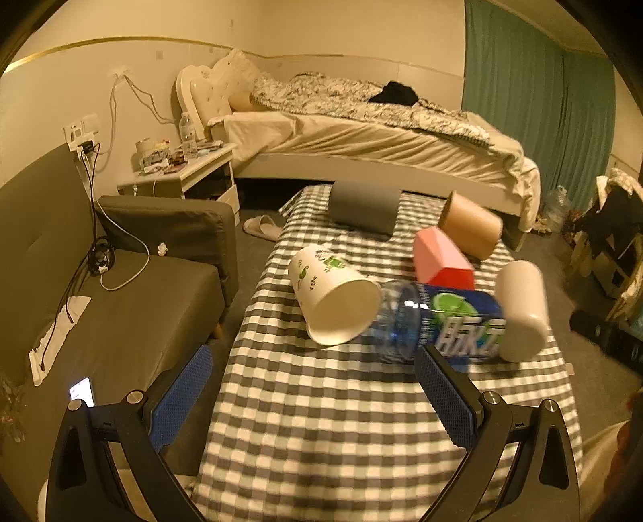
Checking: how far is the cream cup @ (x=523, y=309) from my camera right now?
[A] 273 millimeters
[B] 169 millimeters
[B]
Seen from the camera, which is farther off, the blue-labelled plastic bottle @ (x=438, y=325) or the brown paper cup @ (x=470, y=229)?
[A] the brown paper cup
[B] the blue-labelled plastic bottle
[A]
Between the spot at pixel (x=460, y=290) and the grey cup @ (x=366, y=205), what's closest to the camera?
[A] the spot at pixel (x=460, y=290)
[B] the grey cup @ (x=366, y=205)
[A]
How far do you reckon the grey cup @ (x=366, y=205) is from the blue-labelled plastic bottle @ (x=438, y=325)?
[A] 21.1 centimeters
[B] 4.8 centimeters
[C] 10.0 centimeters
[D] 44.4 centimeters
[A]
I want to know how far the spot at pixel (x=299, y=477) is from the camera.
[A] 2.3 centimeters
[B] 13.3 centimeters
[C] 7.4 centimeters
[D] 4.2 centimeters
[B]
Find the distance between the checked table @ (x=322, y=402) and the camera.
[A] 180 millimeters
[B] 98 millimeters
[A]
